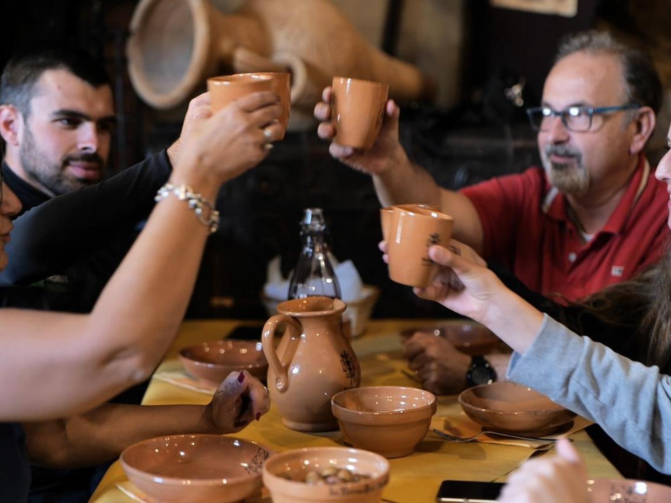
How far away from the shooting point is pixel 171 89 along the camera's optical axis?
337cm

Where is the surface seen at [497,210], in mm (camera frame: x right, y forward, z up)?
(498, 2739, 127)

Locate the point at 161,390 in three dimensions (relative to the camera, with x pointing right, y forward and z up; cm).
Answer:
(-39, 204, -31)

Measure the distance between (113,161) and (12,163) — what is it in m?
1.23

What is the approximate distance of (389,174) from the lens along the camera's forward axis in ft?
7.50

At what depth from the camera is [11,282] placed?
6.38 ft

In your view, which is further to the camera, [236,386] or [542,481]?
[236,386]

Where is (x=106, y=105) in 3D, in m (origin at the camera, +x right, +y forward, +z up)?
(-0.67, 2.63, 0.43)

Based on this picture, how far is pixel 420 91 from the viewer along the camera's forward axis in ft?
12.3

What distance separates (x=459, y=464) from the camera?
1.54 m

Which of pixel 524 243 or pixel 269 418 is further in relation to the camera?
pixel 524 243

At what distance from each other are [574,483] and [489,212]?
1.70m

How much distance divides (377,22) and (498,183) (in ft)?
4.72

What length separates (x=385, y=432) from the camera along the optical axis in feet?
4.97

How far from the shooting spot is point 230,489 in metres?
1.28

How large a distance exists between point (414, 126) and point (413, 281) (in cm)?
190

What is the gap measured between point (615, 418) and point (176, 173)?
0.86m

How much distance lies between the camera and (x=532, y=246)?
274 centimetres

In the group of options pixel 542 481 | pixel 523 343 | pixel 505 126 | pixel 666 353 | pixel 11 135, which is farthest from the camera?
pixel 505 126

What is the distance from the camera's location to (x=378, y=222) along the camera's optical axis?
3.48 metres

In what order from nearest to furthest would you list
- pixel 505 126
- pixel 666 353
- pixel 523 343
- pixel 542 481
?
pixel 542 481 < pixel 523 343 < pixel 666 353 < pixel 505 126

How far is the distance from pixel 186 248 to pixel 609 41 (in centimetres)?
194

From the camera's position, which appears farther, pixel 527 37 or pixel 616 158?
pixel 527 37
